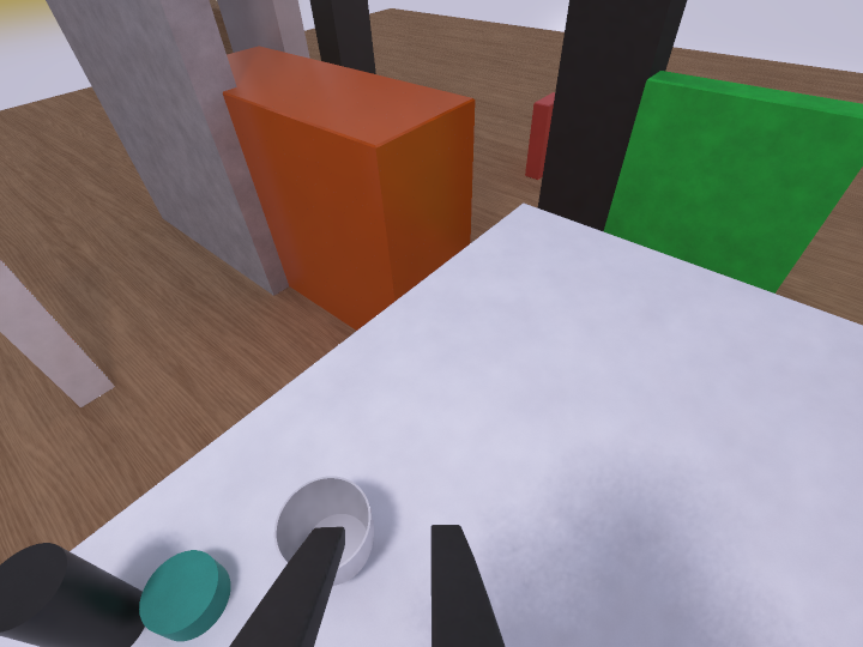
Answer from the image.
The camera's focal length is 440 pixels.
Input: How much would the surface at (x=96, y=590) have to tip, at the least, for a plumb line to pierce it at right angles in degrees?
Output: ~90°
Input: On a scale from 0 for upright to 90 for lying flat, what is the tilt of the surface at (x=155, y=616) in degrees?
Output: ~90°
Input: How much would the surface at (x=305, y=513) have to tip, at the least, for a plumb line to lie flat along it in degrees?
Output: ~9°
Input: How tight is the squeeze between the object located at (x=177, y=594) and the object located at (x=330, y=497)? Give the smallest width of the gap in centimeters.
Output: ~4.1 cm
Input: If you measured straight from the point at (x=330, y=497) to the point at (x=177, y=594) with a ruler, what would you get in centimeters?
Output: ~9.9 cm
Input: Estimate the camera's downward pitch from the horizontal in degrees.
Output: ~45°
